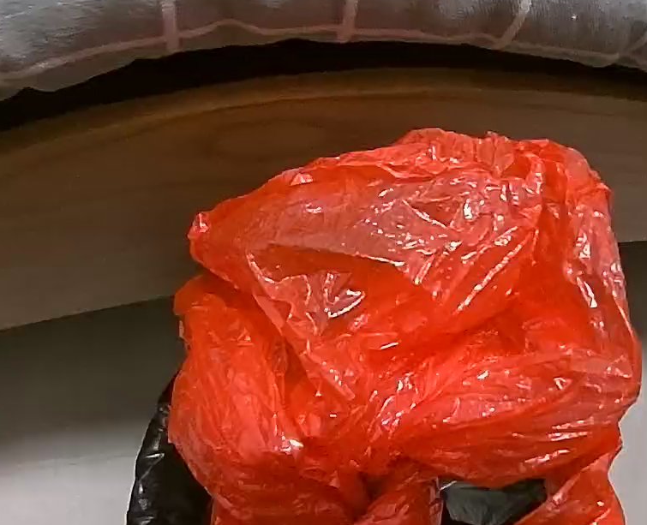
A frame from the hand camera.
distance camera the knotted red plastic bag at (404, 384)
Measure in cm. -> 7.2 cm
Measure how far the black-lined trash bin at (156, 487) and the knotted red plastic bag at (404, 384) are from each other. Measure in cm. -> 25.4 cm
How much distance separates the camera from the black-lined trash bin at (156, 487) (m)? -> 0.273 m
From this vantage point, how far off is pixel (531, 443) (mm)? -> 69 mm
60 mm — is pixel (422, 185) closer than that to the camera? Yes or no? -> no
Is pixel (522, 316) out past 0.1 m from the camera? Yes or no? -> no
